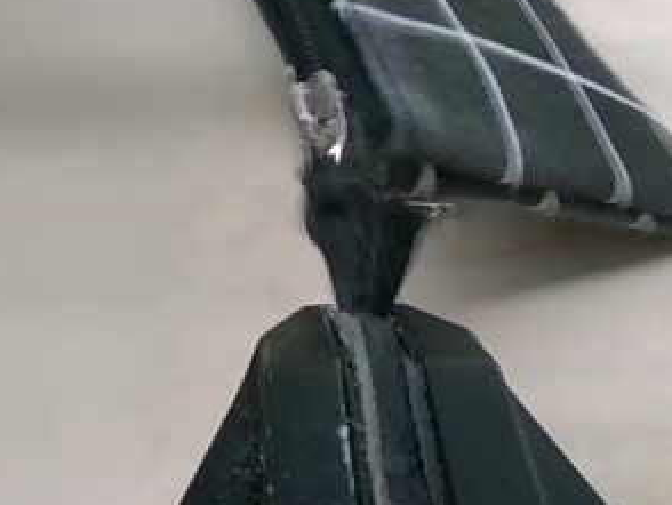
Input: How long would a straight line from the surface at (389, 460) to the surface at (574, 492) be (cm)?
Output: 1.4 centimeters
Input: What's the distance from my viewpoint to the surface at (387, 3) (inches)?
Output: 5.6 inches
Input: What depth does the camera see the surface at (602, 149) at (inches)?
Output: 6.6 inches
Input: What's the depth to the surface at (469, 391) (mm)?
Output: 72 millimeters
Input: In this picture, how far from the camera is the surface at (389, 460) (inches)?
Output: 2.6 inches
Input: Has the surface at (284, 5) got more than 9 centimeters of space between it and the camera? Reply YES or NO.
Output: YES
